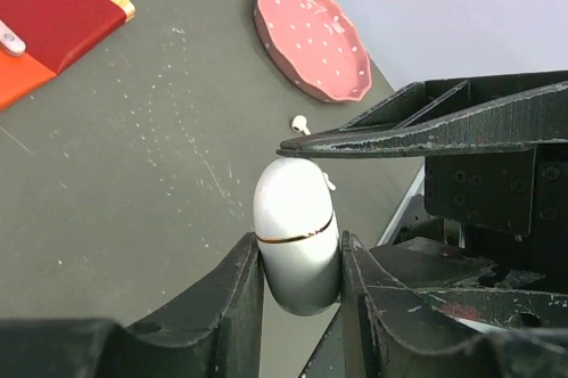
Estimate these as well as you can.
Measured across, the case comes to 2.4 cm.
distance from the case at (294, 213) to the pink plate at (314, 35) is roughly 51.6 cm
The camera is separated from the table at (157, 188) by 35.4 cm.
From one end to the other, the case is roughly 4.9 cm.
